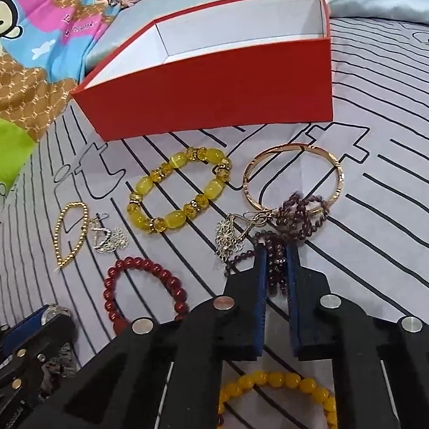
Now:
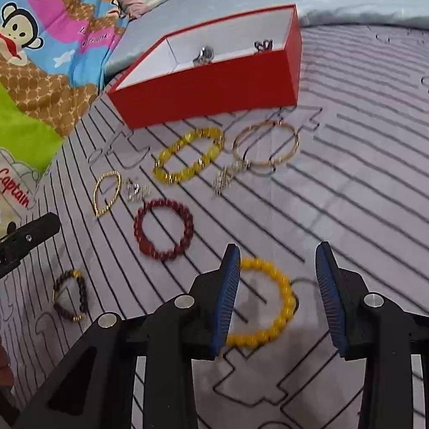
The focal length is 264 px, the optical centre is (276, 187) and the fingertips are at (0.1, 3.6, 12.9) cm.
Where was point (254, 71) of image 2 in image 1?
[272, 65]
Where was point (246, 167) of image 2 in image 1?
[264, 217]
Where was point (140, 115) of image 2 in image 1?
[115, 122]
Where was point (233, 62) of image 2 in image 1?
[241, 52]
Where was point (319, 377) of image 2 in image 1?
out of view
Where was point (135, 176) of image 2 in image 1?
[105, 213]
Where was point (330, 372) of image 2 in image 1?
out of view
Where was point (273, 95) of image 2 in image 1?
[300, 102]
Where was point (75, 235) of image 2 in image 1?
[37, 283]
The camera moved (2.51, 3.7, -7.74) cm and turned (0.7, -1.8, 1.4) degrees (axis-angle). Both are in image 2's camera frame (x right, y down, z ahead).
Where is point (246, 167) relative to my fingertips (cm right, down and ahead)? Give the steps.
In image 1: (264, 217)
Lens distortion: small
Without the rotation = (264, 217) rotated by (-0.7, 1.8, -1.4) degrees = (273, 220)
Disparity in y = 220 − 167 = 53 px
Pixels from centre = 220 − 187 = 33 px
Depth = (focal length × move down − pixels from centre × move ahead) ÷ disparity = (264 × 3.7 − 33 × (-7.74)) ÷ 53 = (976.8 − (-255.42)) ÷ 53 = 1232.22 ÷ 53 = 23.2 cm
Right of the camera = (x − centre x) × depth ÷ focal length = (246 − 276) × 23.2 ÷ 264 = -2.6 cm
Down from the camera = (y − centre y) × depth ÷ focal length = (167 − 187) × 23.2 ÷ 264 = -1.8 cm
From the fingertips = (right, down, depth) − fingertips = (-2.6, -1.8, 23.2) − (0.1, 3.6, 12.9) = (-2.7, -5.4, 10.3) cm
Between the fingers? no
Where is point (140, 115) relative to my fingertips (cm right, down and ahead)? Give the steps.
In image 1: (115, 122)
Lens distortion: too large to triangulate
Estimated depth ≈ 28.9 cm
Right of the camera ≈ -17.1 cm
Down from the camera ≈ -8.9 cm
From the fingertips = (right, down, depth) − fingertips = (-17.1, -8.9, 28.9) − (0.1, 3.6, 12.9) = (-17.2, -12.5, 16.0) cm
Between the fingers? no
